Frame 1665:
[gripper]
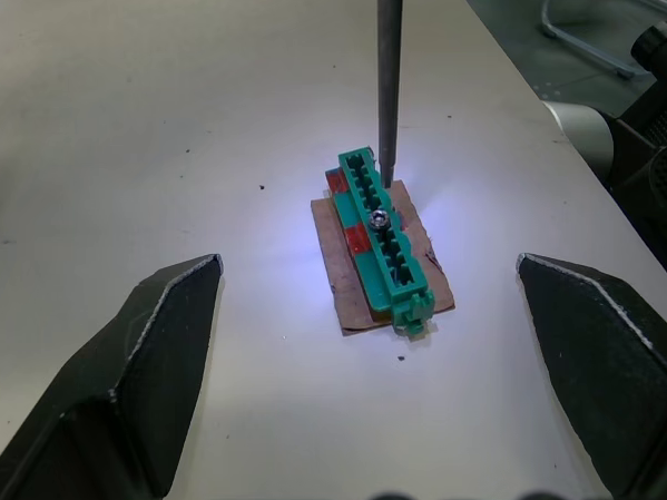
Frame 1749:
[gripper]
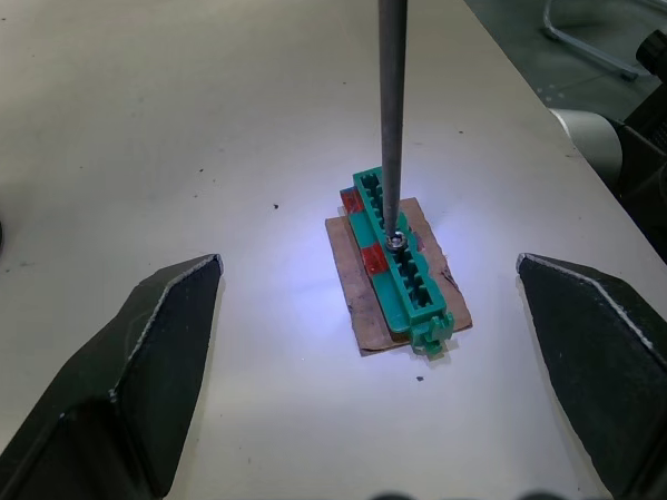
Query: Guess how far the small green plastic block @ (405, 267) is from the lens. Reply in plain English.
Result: Looks like 0.107 meters.
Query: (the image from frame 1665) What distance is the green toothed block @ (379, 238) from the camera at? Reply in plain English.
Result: It's roughly 0.108 meters from the lens.
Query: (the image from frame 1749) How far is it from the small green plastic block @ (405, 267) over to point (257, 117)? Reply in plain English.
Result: ~0.087 meters
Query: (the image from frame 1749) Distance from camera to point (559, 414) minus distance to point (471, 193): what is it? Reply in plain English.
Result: Just about -0.035 meters.
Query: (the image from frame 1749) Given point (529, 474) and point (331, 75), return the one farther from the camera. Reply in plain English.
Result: That would be point (331, 75).
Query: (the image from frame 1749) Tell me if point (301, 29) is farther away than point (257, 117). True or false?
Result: True
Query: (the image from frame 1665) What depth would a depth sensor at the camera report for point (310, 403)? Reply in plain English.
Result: I'd estimate 0.098 meters.
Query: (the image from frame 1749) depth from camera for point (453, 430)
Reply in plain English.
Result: 0.095 meters from the camera.
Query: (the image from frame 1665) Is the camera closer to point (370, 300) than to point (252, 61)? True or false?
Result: True
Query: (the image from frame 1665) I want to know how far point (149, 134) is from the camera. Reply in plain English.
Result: Approximately 0.152 meters.
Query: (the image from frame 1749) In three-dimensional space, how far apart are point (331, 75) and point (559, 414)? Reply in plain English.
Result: Around 0.138 meters, point to point.
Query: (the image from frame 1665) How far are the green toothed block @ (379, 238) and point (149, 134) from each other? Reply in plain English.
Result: Roughly 0.095 meters in a straight line.
